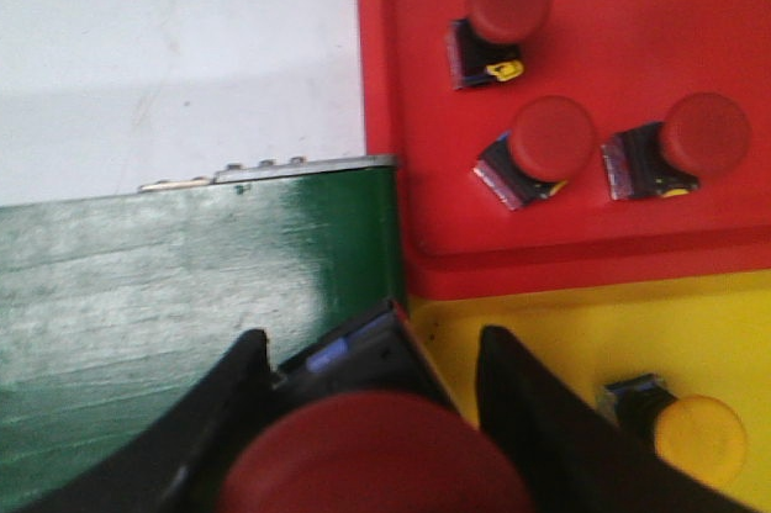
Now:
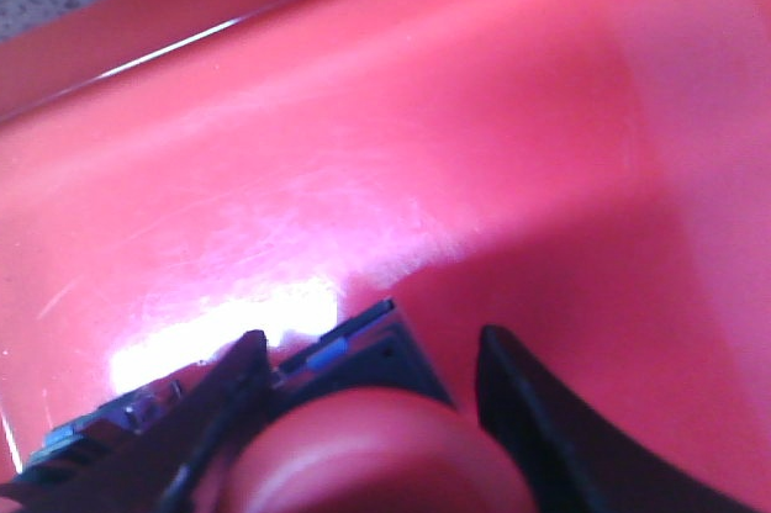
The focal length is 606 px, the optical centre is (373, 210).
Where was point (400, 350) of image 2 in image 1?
on the gripper
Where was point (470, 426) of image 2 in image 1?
on the gripper
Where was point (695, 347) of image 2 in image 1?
[724, 76]
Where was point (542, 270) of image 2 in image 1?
[669, 30]
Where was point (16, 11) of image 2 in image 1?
out of view
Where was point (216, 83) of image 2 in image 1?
out of view
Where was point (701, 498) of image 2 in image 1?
on the gripper
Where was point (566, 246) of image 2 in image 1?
[681, 23]
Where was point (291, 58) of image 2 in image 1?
out of view
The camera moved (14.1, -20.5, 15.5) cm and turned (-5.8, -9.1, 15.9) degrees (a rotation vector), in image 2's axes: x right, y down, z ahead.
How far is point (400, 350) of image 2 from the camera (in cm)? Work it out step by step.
In image 1: it moves with the camera, so can't triangulate
Estimated depth ≈ 10.2 cm
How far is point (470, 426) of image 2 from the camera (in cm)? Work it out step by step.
In image 1: it moves with the camera, so can't triangulate
Estimated depth ≈ 8.1 cm
